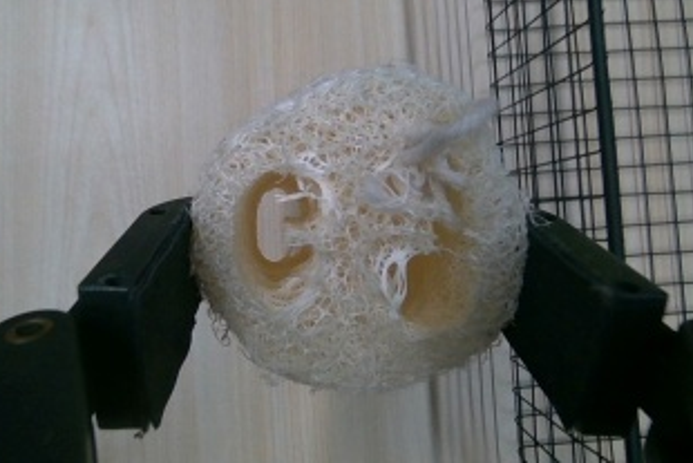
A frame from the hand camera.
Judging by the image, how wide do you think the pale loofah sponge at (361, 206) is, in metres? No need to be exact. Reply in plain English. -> The breadth of the pale loofah sponge at (361, 206) is about 0.05 metres.
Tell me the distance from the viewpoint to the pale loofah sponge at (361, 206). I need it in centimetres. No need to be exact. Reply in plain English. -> The estimated depth of the pale loofah sponge at (361, 206) from the camera is 7 centimetres.
